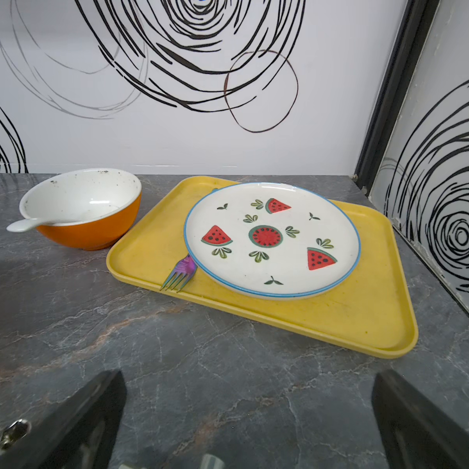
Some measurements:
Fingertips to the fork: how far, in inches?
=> The fork is 7.6 in away.
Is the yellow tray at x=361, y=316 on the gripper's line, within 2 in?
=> no
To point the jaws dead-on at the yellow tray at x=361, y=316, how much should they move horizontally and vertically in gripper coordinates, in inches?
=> It's 4.1 in right and 3.4 in down.
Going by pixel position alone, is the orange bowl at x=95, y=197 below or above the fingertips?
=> In the photo, the orange bowl at x=95, y=197 is above the fingertips.
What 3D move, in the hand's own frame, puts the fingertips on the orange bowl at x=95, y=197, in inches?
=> It's 7.7 in left, 0.9 in down and 10.0 in forward.
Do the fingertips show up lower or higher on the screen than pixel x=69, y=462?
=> The fingertips are higher in the image.
